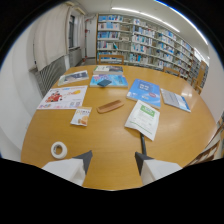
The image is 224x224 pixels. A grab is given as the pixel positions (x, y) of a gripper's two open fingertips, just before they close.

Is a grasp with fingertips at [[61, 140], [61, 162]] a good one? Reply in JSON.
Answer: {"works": true}

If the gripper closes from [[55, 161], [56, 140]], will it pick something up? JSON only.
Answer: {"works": true}

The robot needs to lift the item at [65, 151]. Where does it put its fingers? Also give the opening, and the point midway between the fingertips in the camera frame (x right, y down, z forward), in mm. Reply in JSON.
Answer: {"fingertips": [[53, 159], [65, 141]], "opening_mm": 88, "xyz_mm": [-192, 139, 253]}

